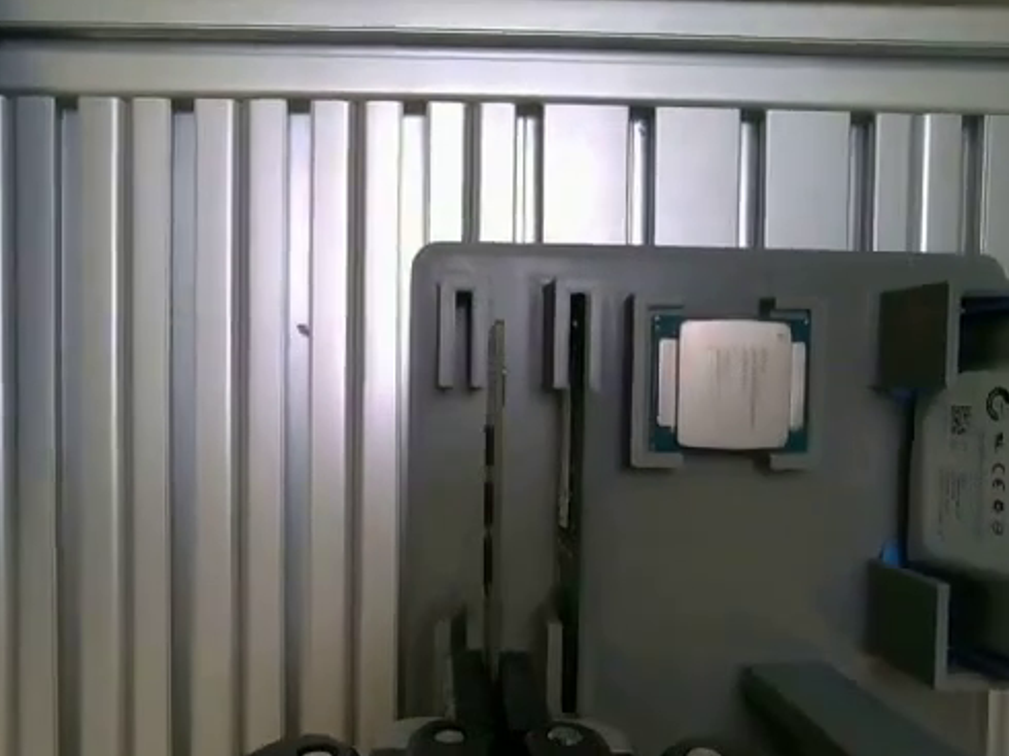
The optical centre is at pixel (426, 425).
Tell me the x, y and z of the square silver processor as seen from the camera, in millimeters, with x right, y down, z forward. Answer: (100, -9, 264)
